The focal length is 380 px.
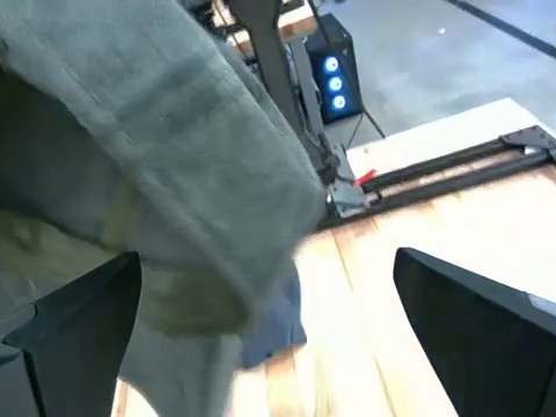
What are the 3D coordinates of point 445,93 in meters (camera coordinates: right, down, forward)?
(0.963, -0.669, 2.281)

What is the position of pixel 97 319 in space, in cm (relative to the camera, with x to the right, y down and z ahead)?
(-3.8, 2.3, 7.5)

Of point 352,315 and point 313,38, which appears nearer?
point 352,315

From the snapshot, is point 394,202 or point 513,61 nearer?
point 394,202

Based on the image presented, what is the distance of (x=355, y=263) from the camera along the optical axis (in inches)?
23.24

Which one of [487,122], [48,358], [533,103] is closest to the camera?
[48,358]

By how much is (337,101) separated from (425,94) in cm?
54.2

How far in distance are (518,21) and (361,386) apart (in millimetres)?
2943

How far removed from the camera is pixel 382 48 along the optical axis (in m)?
2.886

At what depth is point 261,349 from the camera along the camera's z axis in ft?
1.630

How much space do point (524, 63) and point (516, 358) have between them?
8.904 ft

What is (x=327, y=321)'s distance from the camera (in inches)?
21.01

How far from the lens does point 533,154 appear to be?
614mm

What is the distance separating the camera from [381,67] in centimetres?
269.0

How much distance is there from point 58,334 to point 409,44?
3.143m

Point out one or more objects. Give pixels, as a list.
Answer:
- hat (161, 138)

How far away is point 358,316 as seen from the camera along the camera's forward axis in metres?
0.527

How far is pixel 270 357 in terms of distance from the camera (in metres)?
0.499
